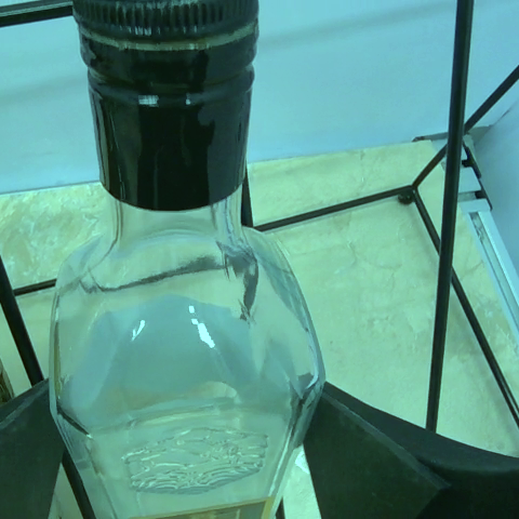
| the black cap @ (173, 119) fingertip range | 9 cm |
